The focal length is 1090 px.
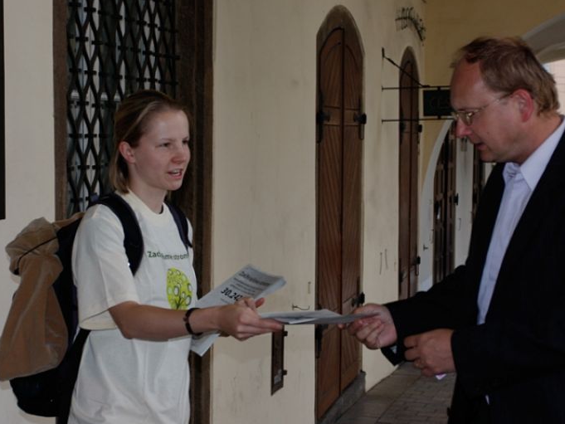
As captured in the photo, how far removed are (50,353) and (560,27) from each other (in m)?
13.3

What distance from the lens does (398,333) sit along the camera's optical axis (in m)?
3.54

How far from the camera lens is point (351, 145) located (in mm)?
8749

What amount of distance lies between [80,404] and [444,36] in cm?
1103

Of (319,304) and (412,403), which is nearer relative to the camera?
(319,304)

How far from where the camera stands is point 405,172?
11.6 metres

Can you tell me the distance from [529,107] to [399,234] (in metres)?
8.13

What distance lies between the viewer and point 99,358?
9.56 feet

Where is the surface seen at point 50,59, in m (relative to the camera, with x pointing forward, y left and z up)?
(3.80, 0.81, 0.53)

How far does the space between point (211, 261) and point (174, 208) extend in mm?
2268

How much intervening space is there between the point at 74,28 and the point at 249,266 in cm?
155

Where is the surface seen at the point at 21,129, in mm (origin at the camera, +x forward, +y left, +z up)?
(3597, 859, 273)

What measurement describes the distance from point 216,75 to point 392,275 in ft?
18.6

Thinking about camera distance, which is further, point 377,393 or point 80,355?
point 377,393

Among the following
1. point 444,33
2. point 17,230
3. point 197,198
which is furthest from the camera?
point 444,33

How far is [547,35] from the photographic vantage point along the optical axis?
15460 mm

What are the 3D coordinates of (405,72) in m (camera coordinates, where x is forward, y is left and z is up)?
(10.62, -1.19, 1.35)

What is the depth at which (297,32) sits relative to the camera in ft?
22.8

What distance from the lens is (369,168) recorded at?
948cm

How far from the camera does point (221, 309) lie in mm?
2908

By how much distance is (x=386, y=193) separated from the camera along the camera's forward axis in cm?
1034

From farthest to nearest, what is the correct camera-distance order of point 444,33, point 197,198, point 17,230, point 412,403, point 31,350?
point 444,33, point 412,403, point 197,198, point 17,230, point 31,350

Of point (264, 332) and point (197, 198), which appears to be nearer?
point (264, 332)
